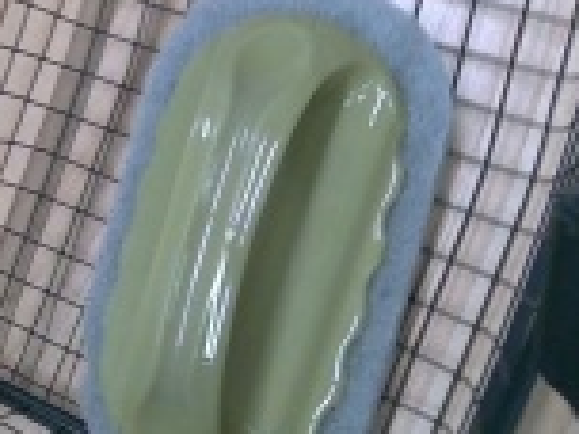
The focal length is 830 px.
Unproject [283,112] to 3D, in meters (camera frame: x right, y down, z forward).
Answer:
(-0.002, -0.024, 0.187)

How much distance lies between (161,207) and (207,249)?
1.6cm

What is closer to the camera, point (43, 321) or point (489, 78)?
point (489, 78)

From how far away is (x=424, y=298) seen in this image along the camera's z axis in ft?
0.725

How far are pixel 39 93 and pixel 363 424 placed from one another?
0.442 ft

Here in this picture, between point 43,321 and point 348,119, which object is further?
point 43,321

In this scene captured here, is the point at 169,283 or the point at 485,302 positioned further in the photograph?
the point at 485,302

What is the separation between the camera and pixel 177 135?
7.72 inches

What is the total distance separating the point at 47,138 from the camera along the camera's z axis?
0.244 meters

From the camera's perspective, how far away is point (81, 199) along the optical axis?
241 millimetres

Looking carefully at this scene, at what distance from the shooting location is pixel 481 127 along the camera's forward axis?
0.219 m

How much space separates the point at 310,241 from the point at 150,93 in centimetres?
6.1

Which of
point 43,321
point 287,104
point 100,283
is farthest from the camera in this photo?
point 43,321

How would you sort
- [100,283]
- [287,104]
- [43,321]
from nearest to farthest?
[287,104] < [100,283] < [43,321]

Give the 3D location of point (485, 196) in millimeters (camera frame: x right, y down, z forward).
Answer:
(49, -5, 218)

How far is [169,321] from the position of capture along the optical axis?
188 mm

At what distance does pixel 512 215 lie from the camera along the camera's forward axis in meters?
0.218

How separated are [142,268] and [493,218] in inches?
3.53

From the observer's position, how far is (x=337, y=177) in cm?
19.3

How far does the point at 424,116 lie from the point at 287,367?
0.067 metres

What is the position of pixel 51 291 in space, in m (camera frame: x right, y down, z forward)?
(-0.072, 0.022, 0.243)

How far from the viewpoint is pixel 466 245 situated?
219 millimetres
